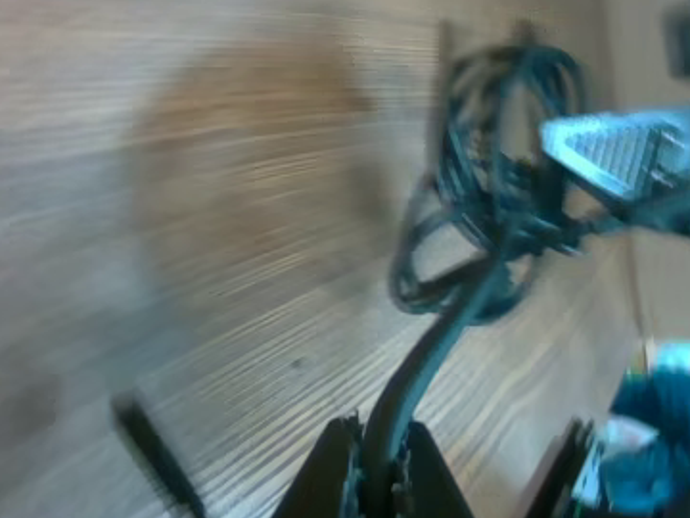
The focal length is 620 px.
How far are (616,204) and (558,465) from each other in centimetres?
33.1

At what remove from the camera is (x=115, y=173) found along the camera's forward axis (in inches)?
8.20

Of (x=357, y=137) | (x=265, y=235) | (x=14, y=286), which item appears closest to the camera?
(x=14, y=286)

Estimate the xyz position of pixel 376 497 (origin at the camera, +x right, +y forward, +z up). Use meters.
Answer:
(0.004, 0.081, -0.030)

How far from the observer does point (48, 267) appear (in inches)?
7.50

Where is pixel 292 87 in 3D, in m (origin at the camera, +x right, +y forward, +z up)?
(-0.023, 0.278, 0.077)

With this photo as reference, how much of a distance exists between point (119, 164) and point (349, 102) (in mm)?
136

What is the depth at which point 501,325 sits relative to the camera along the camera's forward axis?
1.521 ft

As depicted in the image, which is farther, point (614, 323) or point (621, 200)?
point (614, 323)

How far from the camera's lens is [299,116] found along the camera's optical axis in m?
0.281

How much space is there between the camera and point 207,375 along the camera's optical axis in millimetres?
239

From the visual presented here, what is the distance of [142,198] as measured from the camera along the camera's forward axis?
8.52 inches

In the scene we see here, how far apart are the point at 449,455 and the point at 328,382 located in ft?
0.452

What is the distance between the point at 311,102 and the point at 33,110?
130mm

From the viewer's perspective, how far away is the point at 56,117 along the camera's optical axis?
0.192m

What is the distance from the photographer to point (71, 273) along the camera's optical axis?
197 millimetres

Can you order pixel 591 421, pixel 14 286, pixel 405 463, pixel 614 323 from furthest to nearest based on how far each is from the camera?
pixel 614 323, pixel 591 421, pixel 14 286, pixel 405 463

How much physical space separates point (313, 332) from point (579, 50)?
0.503m

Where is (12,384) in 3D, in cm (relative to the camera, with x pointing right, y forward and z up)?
(-9.4, 18.3, -3.5)

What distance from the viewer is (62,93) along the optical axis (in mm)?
193

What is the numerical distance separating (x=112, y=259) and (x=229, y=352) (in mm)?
62

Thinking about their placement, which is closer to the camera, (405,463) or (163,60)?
(405,463)

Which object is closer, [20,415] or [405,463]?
[405,463]
